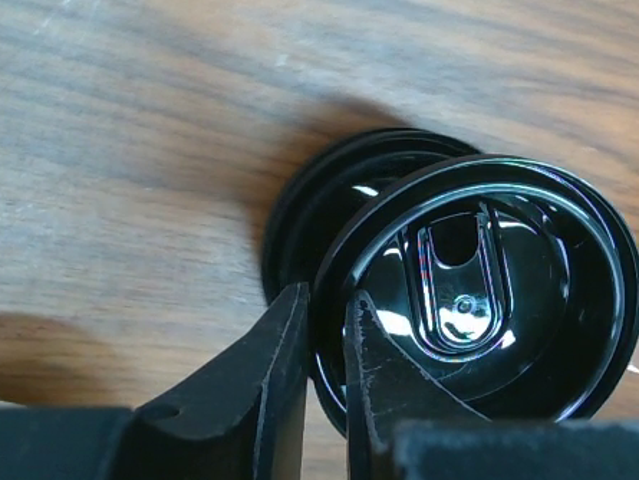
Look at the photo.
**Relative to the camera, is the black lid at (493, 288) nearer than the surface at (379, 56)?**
yes

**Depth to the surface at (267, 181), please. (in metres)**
0.191 metres

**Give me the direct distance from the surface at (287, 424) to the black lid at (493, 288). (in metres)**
0.080 metres

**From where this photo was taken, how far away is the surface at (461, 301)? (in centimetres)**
15.7 centimetres

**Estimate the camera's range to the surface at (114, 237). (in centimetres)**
18.7 centimetres

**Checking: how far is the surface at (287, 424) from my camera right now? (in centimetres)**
9.9 centimetres

